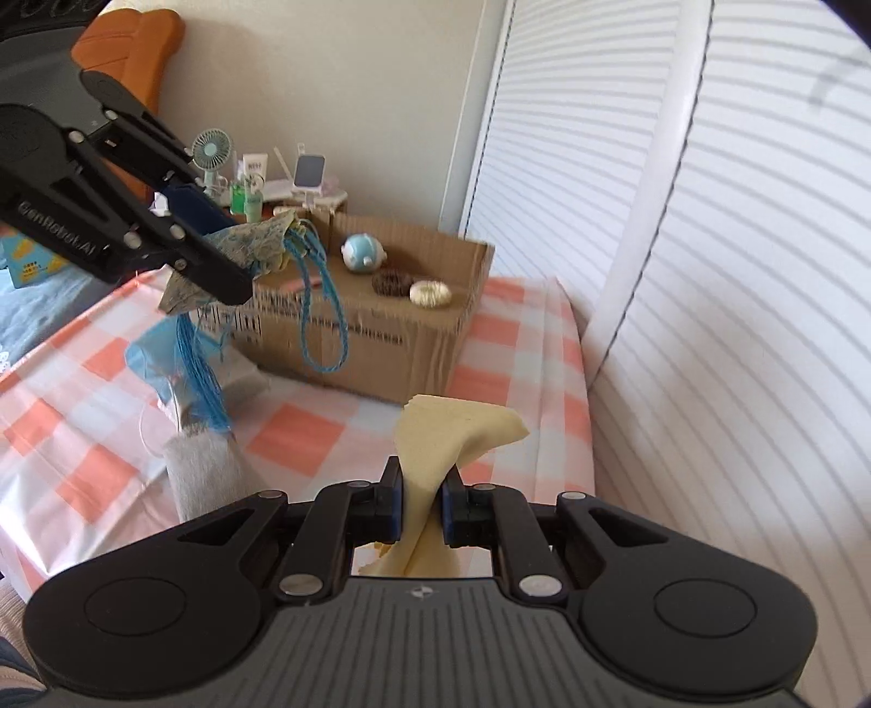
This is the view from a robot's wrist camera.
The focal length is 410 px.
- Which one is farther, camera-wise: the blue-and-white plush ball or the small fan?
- The small fan.
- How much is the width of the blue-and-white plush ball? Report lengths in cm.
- About 4.9 cm.
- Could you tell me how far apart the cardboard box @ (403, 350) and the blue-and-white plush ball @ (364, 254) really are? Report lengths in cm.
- About 22.0 cm.
